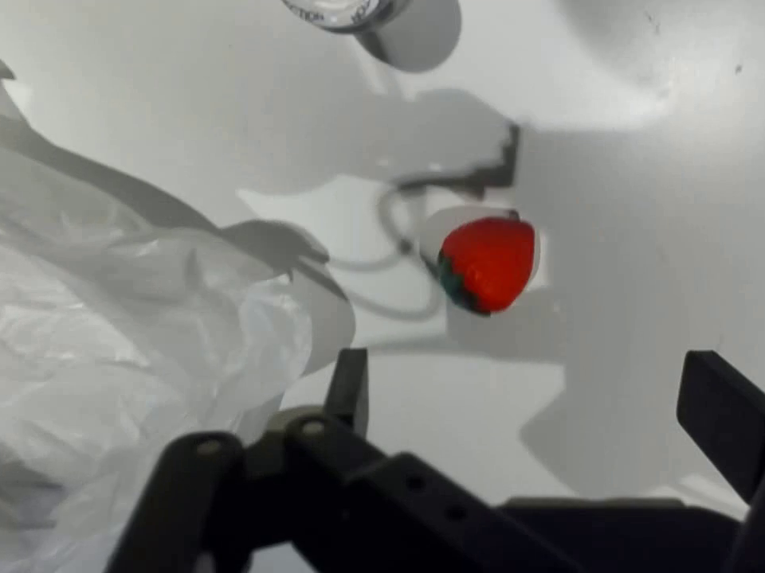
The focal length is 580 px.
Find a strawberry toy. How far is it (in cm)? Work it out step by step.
Location: (486, 255)
Edges: (483, 314), (487, 217)
Span in pixels = sqrt((487 - 483)^2 + (314 - 217)^2) = 97 px
Real span ≈ 4.7 cm
Distance = focal length * real span / span in pixels = 580 * 4.7 / 97 = 28.1 cm
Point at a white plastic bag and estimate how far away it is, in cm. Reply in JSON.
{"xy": [199, 351], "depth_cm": 27.5}
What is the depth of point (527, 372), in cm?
33.3
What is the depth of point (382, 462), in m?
0.097
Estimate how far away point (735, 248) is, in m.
0.290
